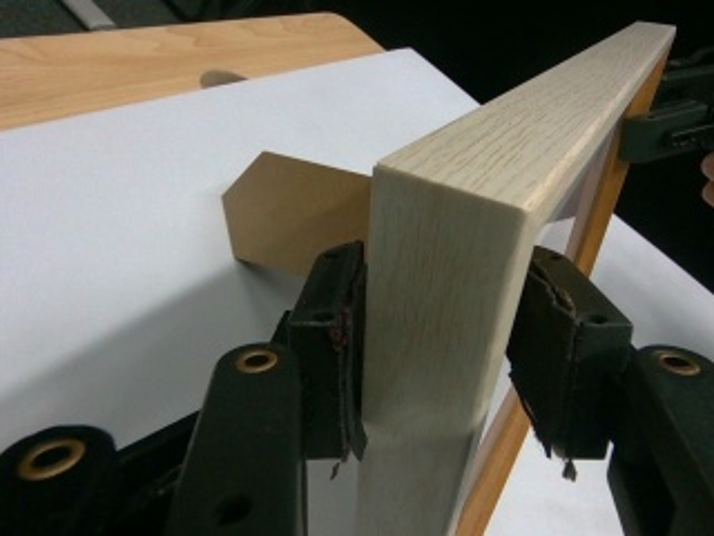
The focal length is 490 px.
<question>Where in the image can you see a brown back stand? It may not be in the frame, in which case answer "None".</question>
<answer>(282,213)</answer>
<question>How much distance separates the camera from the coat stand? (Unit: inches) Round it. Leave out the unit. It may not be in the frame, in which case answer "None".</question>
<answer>None</answer>
